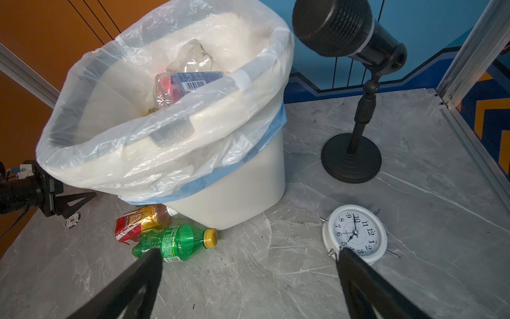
Prompt: What's the distance between the gripper's fingertips and the bin located at 234,193? I need it in cm. Round it.
Response: about 17 centimeters

Prompt: Would a 11 centimeters advance of the TCP along its approach vector fall short of the yellow-capped bottle located at 177,242? (Y/N)
Response: Y

Prompt: Test item: indicate whether the yellow-capped bottle located at 177,242 is located left or right of the gripper.
Response: left

